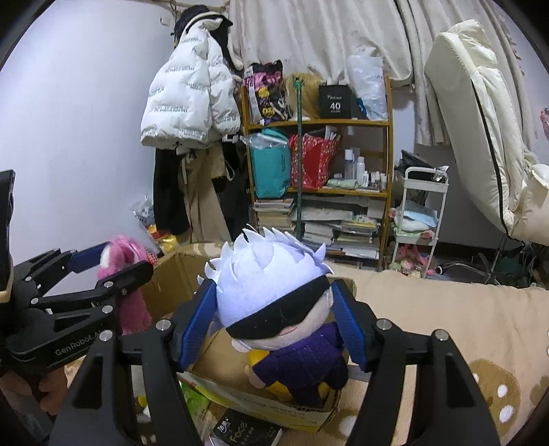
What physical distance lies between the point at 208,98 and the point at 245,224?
708 millimetres

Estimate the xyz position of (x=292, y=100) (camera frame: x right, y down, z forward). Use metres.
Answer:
(0.092, -0.609, 0.882)

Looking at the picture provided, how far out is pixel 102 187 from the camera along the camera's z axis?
84.7 cm

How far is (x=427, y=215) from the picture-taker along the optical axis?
766 mm

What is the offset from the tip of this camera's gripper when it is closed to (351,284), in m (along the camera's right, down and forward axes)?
(0.080, 0.023, 0.076)

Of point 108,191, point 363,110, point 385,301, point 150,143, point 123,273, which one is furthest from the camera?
point 108,191

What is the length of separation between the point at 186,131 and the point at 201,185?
1.223ft

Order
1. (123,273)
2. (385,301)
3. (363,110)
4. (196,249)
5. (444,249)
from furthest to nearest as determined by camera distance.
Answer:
(444,249) → (363,110) → (196,249) → (385,301) → (123,273)

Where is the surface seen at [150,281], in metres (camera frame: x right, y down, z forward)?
(-0.162, 0.071, 0.238)

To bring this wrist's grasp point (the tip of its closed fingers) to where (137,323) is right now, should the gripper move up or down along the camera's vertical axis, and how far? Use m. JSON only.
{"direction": "down", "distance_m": 0.038}

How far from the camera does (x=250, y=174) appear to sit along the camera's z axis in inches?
40.67

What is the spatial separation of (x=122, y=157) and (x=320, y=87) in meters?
1.092

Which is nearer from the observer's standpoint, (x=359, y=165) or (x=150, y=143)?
(x=150, y=143)

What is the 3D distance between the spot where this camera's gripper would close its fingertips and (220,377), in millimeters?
192

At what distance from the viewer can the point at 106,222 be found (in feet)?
2.921

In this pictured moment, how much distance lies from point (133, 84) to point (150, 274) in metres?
1.358

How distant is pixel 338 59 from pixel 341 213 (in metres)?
0.801

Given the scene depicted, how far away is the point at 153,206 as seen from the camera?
0.986m

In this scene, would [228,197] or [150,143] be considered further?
[228,197]

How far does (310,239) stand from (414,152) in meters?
0.775

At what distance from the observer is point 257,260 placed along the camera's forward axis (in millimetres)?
104

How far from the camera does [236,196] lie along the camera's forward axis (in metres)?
1.184

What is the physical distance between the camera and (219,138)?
0.934 m

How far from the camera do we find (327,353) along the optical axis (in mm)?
94

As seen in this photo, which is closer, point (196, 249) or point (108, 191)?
point (196, 249)

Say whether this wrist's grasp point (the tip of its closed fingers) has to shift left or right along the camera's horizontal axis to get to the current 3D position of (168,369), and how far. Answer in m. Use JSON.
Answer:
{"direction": "left", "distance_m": 0.034}

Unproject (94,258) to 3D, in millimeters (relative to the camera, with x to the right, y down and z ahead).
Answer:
(-172, 30, 148)
